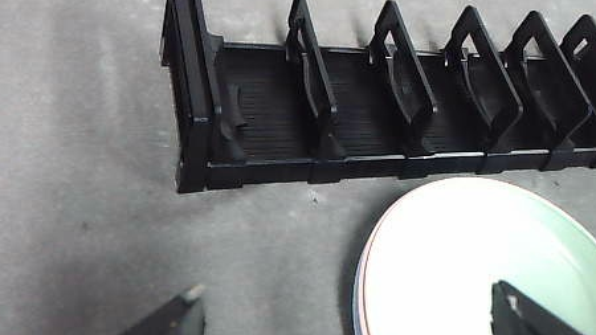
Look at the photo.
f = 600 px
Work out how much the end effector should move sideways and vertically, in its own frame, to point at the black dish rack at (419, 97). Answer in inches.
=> You'd move 1.8 inches right and 1.3 inches down.
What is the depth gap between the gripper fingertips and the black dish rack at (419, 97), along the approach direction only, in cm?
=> It's 29.1 centimetres.
